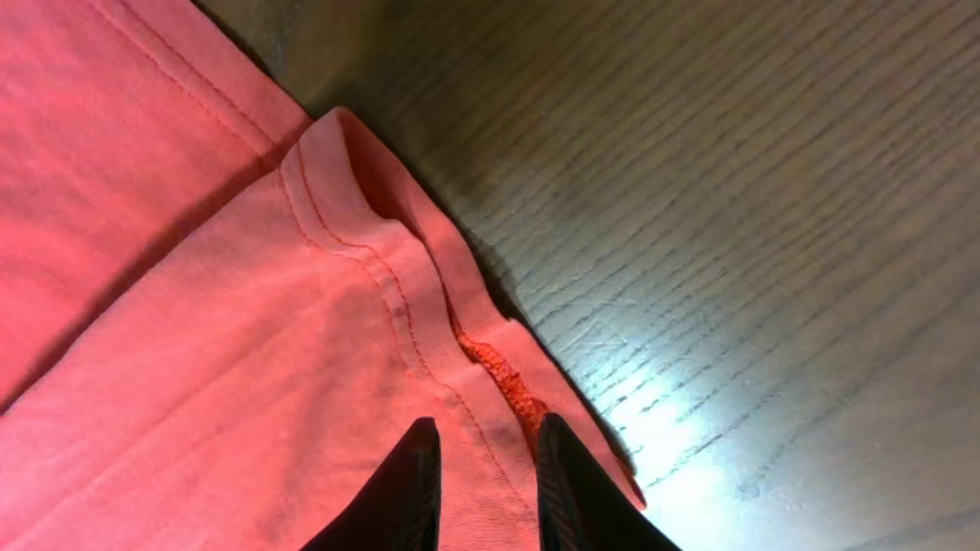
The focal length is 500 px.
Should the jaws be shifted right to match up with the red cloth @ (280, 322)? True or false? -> False.
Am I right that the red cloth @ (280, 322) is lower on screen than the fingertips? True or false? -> False.
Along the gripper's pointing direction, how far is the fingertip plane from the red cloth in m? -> 0.057 m.
